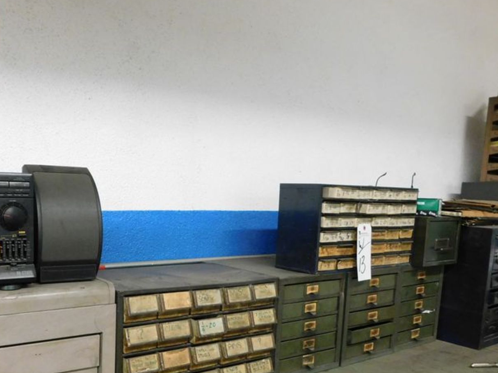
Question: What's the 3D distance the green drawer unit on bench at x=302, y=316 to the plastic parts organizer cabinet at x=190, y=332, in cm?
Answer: 25.2 cm

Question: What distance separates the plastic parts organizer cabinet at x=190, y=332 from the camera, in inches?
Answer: 40.4 in

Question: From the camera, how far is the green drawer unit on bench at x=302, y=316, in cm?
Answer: 117.3 cm

